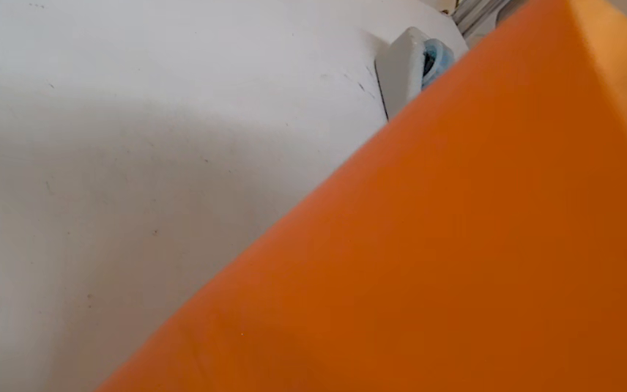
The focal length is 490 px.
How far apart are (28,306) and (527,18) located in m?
0.211

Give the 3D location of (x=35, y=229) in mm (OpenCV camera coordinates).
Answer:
(-132, 15, 218)

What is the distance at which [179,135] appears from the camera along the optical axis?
1.026ft

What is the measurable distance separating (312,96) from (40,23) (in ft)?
0.728

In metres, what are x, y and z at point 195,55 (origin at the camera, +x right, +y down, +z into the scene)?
(-0.090, -0.096, 0.369)

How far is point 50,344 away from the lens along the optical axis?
19.5cm

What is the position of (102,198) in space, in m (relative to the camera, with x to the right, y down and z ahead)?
(-0.113, 0.002, 0.250)

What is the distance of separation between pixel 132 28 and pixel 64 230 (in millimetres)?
165

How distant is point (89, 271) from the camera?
22.4 centimetres

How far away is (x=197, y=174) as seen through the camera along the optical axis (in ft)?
0.997

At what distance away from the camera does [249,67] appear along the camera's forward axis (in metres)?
0.405

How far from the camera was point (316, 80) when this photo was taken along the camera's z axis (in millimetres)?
461

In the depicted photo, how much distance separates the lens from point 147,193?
0.271 m

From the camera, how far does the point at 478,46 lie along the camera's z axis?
7.1 cm

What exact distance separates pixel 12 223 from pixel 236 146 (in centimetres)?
16.0

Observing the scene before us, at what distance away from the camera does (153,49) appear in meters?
0.342
